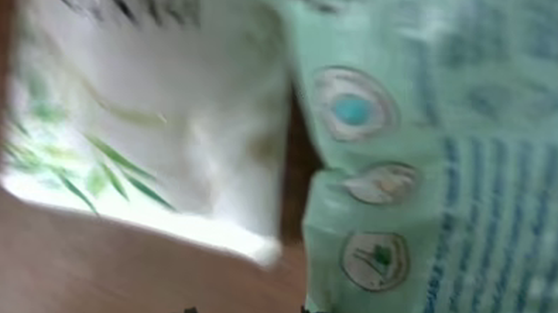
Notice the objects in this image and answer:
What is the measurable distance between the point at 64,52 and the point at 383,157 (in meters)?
0.065

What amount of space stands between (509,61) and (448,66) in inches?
0.42

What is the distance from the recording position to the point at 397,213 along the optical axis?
101 mm

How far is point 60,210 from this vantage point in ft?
0.477

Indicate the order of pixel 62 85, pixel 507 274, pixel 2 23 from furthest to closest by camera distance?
pixel 2 23
pixel 507 274
pixel 62 85

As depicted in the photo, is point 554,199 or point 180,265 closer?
point 554,199

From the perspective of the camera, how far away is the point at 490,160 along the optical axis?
0.315 ft

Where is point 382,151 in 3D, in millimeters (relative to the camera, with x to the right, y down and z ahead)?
(21, -1, 98)

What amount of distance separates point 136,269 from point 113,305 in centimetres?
2.2

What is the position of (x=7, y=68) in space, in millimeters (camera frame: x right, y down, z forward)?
(-81, -26, 130)

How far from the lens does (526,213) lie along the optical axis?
0.098 m

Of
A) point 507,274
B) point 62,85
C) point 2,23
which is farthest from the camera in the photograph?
point 2,23

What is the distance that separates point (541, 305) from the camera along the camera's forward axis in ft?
0.341

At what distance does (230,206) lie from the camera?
0.100m

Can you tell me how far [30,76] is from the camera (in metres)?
0.088

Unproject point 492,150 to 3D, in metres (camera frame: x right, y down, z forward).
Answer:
(0.043, -0.001, 0.095)

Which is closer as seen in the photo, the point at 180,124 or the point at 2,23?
the point at 180,124

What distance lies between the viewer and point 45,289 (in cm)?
16.6

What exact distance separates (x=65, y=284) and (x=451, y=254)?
132mm

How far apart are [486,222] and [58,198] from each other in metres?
0.100

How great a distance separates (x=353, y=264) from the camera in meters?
0.107

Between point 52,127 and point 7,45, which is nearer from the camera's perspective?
point 52,127
